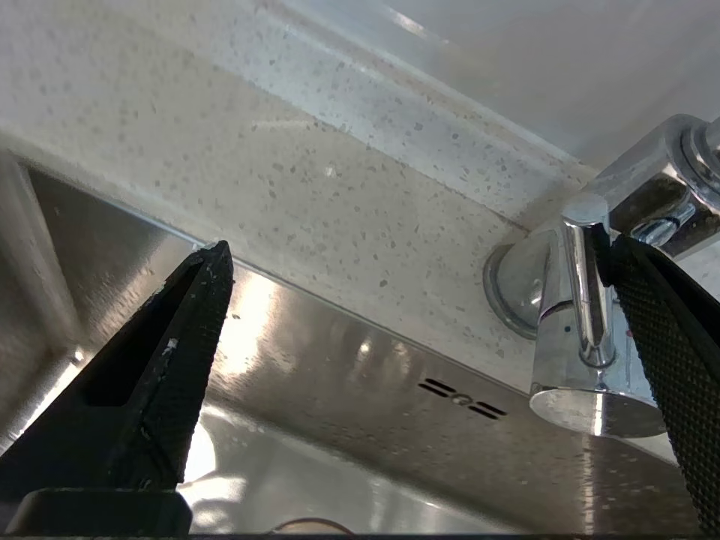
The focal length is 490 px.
distance from the surface at <10, 168> to the surface at <208, 476>, in centimetres?

26.3 centimetres.

distance from the surface at <64, 468> to the surface at <33, 345>, in centimetres?

34.4 centimetres.

distance from the surface at <595, 407> to the surface at <214, 116>, in centimetres?

20.7 centimetres.

Quick one: depth of the surface at <214, 116>, in centimetres?

23.7 centimetres.

The surface at <145, 413> vs the surface at <33, 345>: is the first one farther from the camera? Write 1 for yes and 0 for no.

0

What's the distance to the surface at <595, 407> from the camera position, in centimetres?

16.8 centimetres.

What's the depth of the surface at <64, 468> in this frame, in centimetres?

6.4 centimetres.

What's the z-distance of the surface at <10, 168> from the camera, in centimetres?

21.3 centimetres.

